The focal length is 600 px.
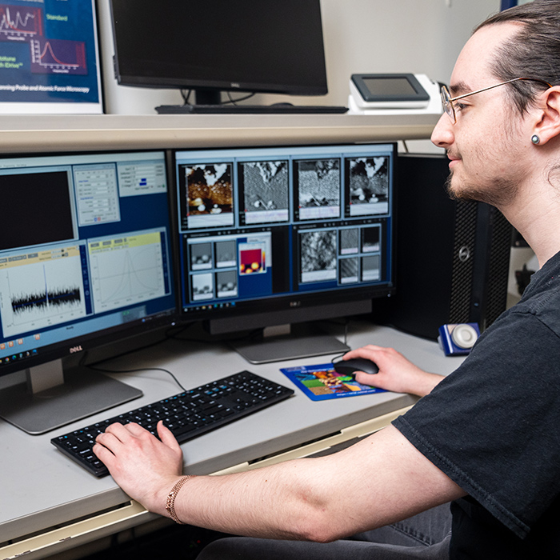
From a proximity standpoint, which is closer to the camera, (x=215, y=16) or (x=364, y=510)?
(x=364, y=510)

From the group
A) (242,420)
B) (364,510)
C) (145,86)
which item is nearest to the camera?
(364,510)

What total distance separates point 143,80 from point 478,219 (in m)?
0.86

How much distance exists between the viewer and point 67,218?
1146mm

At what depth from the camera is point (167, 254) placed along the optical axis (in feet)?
4.42

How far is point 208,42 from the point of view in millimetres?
1424

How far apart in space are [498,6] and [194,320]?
1.69 meters

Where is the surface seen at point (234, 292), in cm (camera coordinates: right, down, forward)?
(-11, 3, 142)

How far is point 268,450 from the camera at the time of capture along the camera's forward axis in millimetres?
1061

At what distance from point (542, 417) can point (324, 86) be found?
1199mm

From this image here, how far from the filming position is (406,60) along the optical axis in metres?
2.04

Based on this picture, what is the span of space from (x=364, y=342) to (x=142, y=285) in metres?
0.60

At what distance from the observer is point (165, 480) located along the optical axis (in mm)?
917

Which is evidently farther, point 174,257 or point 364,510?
point 174,257

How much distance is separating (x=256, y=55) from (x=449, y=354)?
889mm

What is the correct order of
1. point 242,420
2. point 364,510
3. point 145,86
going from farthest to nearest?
point 145,86 > point 242,420 > point 364,510

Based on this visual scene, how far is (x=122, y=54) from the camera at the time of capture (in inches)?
50.4

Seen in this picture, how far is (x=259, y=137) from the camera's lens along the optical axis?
1.31 m

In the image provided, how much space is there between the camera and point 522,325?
2.27ft

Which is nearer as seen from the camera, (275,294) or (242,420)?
(242,420)

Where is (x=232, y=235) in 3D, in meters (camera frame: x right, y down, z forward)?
(-0.11, -0.10, 1.39)

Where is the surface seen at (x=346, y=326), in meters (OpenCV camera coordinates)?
(0.19, 0.13, 1.67)

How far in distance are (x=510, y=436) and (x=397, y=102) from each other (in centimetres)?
108
